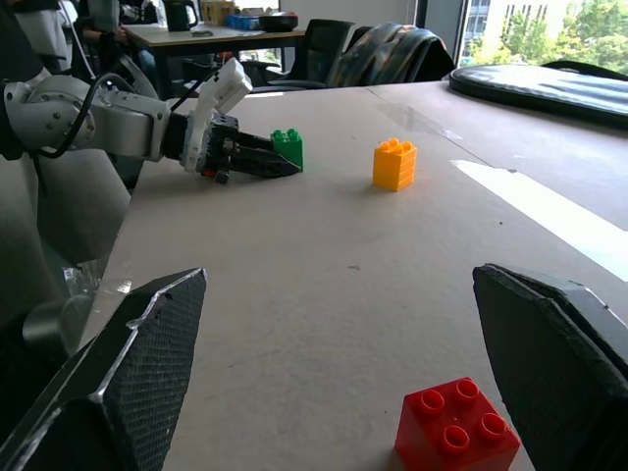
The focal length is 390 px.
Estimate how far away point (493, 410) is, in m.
0.144
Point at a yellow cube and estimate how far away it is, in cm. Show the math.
Location: (395, 157)
Edge pixels: (391, 189), (397, 139)
Size in pixels = √((397 − 391)² + (189 − 139)²) = 50 px
Actual size ≈ 4.9 cm
Depth = focal length × actual size / size in pixels = 390 × 4.9 / 50 = 38.2 cm
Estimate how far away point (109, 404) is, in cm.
5.7
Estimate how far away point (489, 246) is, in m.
0.292
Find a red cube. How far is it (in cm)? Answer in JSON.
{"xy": [449, 431], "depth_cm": 13.6}
